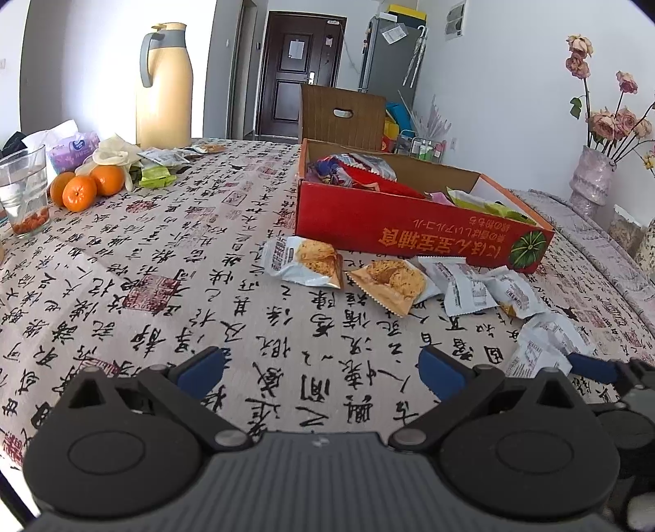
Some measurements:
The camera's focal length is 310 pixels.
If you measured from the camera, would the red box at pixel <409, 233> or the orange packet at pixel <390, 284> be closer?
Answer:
the orange packet
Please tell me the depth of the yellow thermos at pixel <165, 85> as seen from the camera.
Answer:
49.7cm
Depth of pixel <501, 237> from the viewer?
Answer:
30.7cm
